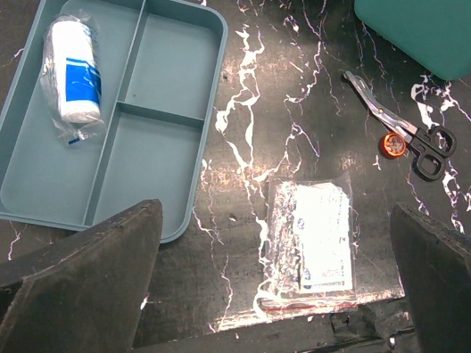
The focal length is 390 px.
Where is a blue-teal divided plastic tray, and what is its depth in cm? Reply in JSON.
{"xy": [52, 184], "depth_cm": 31.4}
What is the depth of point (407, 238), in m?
0.13
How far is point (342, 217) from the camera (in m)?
0.35
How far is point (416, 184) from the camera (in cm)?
39.6
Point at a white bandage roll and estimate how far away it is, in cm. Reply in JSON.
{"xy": [78, 77], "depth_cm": 30.9}
